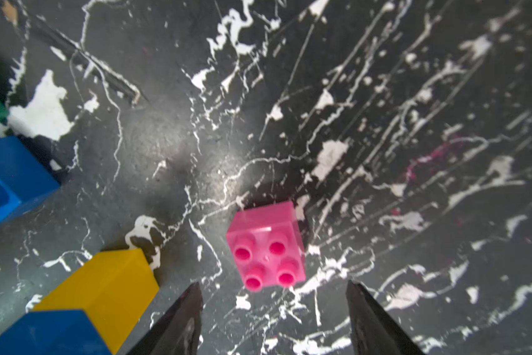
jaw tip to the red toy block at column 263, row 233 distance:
3 centimeters
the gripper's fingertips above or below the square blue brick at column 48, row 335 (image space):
Above
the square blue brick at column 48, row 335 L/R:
Left
